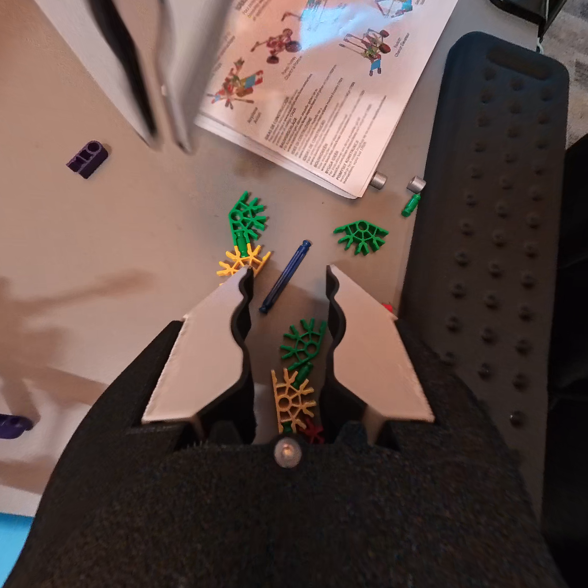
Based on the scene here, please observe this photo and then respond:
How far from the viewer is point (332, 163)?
0.166 metres

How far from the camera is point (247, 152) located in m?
0.172

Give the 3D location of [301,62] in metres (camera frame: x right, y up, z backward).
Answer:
(0.005, 0.160, -0.170)

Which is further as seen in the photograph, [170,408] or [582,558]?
[582,558]

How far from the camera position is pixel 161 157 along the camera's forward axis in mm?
163

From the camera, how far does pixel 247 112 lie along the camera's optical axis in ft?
0.533

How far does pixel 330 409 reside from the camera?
0.256ft

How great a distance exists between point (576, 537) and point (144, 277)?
11.45 inches

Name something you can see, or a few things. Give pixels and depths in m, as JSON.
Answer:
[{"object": "purple block", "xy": [87, 158], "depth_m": 0.156}, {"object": "short green rod", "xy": [410, 205], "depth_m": 0.176}, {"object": "instruction booklet", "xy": [318, 95], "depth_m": 0.167}, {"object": "blue rod", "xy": [284, 275], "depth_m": 0.157}, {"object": "black studded mat", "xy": [496, 222], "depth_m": 0.166}, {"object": "loose green connector", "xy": [361, 235], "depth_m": 0.168}]

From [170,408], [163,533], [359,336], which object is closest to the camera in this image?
[163,533]

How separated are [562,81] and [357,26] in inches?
6.61

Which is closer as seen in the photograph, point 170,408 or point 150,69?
point 170,408

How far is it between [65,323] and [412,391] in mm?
179

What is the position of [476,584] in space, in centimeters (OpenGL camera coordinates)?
(2.7, -4.3, -3.6)

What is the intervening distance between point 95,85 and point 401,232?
9.10 inches

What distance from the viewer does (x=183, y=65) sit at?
0.072m

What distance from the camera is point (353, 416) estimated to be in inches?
2.74

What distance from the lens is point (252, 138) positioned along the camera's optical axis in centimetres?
16.3
